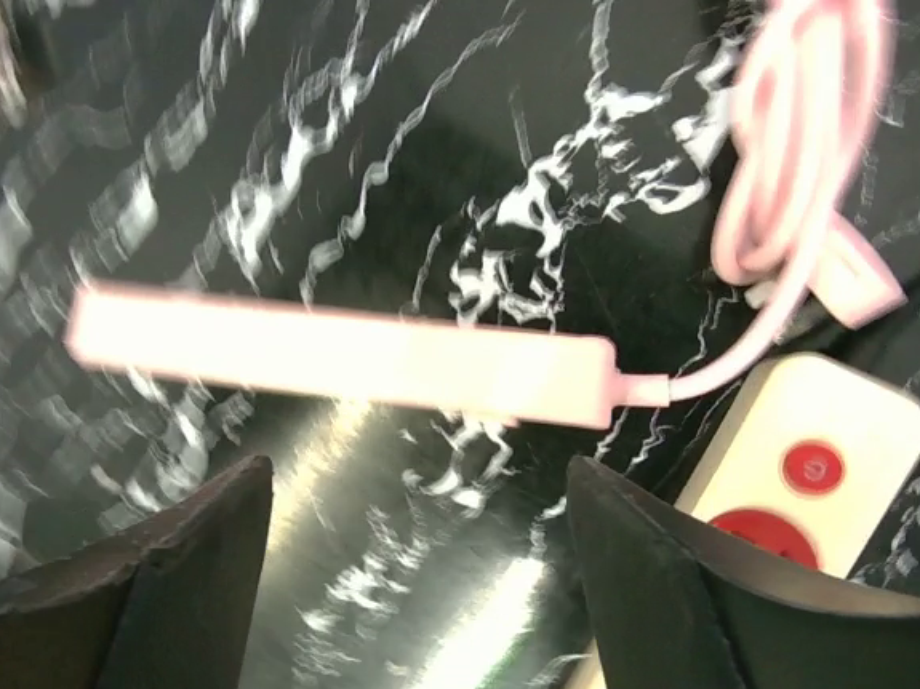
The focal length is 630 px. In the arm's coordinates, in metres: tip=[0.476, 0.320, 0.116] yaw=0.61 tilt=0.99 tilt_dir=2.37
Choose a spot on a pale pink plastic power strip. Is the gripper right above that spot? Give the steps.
Pale pink plastic power strip: at (808, 91)
Where the gripper would land: (489, 463)
Gap right in the picture ≈ 0.102 m
Gap up in the picture ≈ 0.106 m
Picture right, in the arm's axes = (cos(yaw), sin(yaw)) = (cos(0.61), sin(0.61)) = (0.820, 0.573)
Picture up, in the arm's axes = (-sin(yaw), cos(yaw)) = (-0.573, 0.820)
Move = gap right * picture right + gap up * picture up = 0.102 * (0.820, 0.573) + 0.106 * (-0.573, 0.820) = (0.023, 0.145) m
Goal = tip + move = (0.476, 0.320) + (0.023, 0.145) = (0.499, 0.465) m
Length of the move = sqrt(0.023^2 + 0.145^2) = 0.147 m
Lined up (within 0.02 m)? 0.147 >= 0.02, so no
